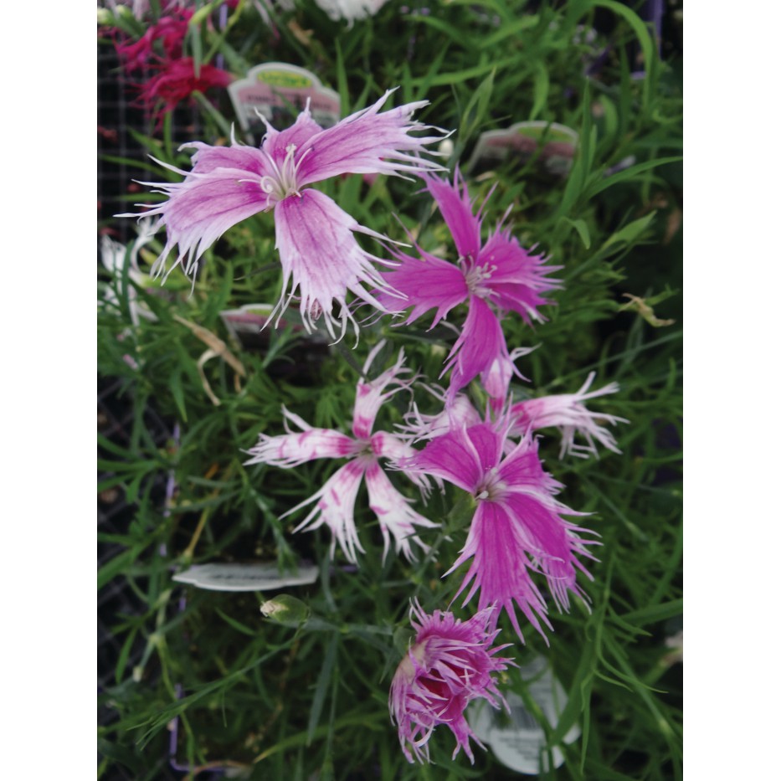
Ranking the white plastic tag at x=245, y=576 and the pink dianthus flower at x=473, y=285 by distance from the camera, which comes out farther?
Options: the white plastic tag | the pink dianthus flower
the white plastic tag

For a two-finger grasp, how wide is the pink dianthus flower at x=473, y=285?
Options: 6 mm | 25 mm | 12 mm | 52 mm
52 mm

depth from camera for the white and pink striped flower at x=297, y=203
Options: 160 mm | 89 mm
160 mm

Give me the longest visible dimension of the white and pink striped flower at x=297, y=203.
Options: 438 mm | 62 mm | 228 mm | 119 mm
62 mm

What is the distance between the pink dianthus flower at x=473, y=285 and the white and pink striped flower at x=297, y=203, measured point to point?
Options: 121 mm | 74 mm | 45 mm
45 mm

